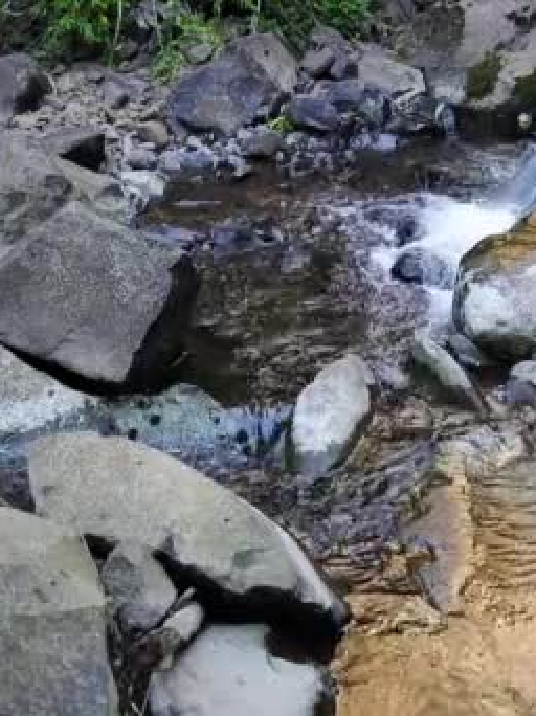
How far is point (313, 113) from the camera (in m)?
8.078
